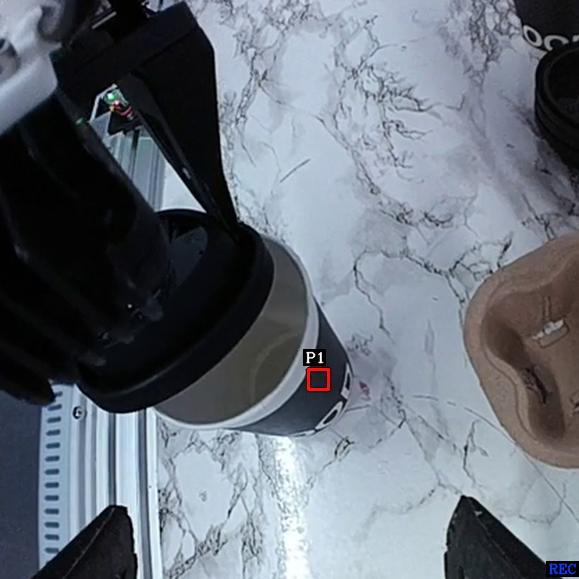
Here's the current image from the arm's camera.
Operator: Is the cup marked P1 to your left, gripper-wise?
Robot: No.
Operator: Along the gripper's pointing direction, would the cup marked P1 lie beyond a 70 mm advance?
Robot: Yes.
